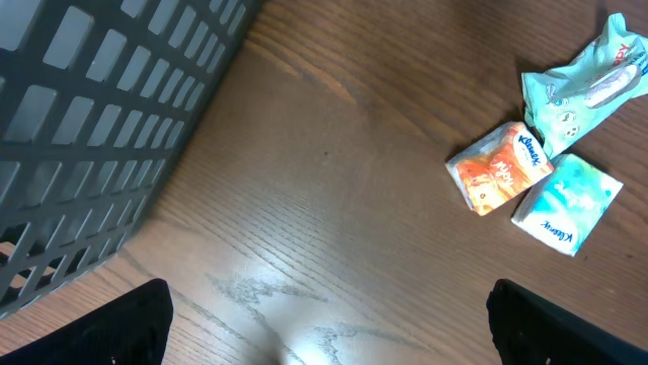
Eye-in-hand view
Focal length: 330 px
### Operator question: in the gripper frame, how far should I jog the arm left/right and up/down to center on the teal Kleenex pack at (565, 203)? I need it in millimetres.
It's 200mm to the right and 62mm down in the gripper's frame.

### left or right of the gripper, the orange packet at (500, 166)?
It's right for the orange packet at (500, 166).

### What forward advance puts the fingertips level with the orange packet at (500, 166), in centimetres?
Roughly 18.0cm ahead of the tips.

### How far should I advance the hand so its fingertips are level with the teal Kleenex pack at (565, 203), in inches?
Approximately 6.6in.

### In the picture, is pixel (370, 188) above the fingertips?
Yes.

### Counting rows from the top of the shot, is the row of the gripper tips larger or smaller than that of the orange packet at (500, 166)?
The row number is larger for the gripper tips.

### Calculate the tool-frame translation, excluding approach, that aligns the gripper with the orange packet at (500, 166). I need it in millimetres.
The in-plane displacement from the gripper axis to the orange packet at (500, 166) amounts to 145mm to the right and 35mm down.

